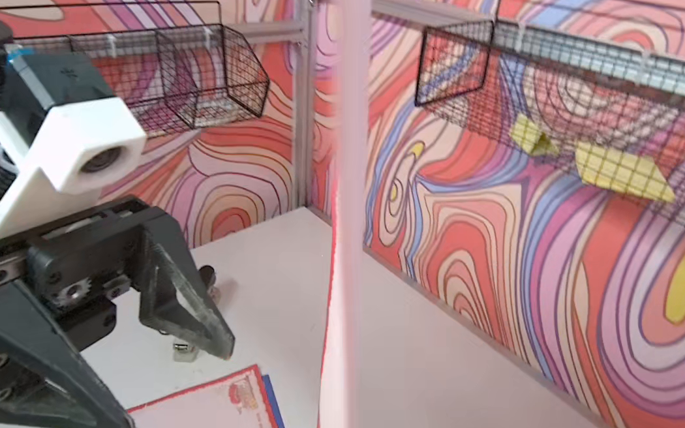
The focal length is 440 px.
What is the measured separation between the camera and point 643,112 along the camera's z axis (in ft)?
1.656

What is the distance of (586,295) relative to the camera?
63.5cm

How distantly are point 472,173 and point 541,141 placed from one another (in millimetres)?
291

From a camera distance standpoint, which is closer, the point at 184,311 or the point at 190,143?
the point at 184,311

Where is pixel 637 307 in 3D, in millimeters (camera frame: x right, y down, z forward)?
(410, 121, 587)

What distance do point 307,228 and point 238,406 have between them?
428 millimetres

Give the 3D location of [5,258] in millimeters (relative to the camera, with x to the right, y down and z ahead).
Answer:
(-159, 20, 215)

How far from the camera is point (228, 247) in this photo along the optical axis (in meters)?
0.905

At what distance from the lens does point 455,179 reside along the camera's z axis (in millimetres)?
756

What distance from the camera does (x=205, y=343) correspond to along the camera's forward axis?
10.10 inches

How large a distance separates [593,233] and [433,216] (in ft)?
0.920

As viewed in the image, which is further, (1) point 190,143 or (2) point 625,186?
(1) point 190,143

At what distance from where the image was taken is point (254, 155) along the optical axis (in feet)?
3.136

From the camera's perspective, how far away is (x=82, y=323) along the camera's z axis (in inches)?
9.79

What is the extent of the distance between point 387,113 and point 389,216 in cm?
19.4

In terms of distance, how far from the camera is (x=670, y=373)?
1.883 ft

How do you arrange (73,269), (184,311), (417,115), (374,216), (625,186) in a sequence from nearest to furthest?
(73,269) → (184,311) → (625,186) → (417,115) → (374,216)

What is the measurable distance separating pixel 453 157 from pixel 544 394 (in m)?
0.380

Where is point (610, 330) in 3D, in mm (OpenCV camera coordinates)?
(394, 159, 621)

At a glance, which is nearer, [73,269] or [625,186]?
[73,269]

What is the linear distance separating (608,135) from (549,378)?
0.389 meters

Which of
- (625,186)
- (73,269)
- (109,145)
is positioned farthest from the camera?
(625,186)

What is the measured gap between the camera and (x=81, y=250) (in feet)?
0.740
